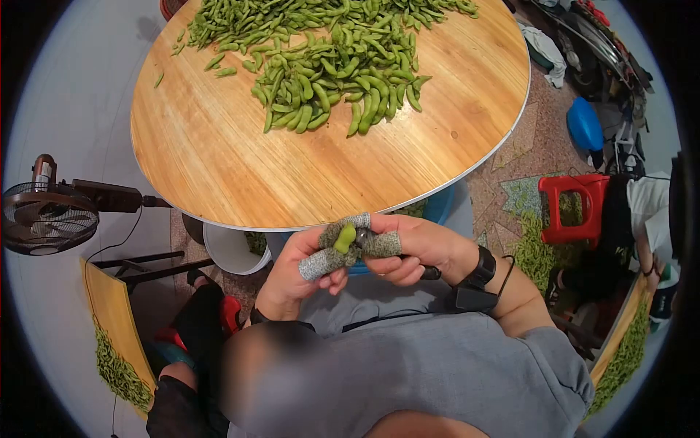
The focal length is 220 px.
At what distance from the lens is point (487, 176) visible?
40.33 inches

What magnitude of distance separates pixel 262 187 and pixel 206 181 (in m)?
0.12

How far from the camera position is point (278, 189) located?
32.0cm

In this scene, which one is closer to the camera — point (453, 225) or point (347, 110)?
point (347, 110)

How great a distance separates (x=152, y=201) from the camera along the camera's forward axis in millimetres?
672

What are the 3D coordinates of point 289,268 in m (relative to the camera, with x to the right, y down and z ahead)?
(-0.065, 0.067, 0.243)

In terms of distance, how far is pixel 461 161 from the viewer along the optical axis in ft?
0.98

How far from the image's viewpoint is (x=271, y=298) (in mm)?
259

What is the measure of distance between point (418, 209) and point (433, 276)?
313mm

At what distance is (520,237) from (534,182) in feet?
1.15

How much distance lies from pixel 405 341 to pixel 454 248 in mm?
112

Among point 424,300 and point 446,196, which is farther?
point 446,196

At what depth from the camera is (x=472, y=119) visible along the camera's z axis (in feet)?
0.98

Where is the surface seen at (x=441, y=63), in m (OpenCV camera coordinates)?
(0.168, -0.258, 0.307)

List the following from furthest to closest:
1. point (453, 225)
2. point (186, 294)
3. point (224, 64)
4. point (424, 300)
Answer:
point (186, 294), point (453, 225), point (224, 64), point (424, 300)

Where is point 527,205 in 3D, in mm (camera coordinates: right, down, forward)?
(1059, -27, 995)

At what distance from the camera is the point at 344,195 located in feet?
1.02

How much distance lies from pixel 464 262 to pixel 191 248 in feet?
4.85

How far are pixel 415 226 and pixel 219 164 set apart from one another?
320 mm

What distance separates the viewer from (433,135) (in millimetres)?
304

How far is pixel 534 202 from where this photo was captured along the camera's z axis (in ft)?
3.23

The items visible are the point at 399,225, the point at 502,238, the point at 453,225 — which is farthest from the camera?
the point at 502,238

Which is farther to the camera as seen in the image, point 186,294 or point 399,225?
point 186,294
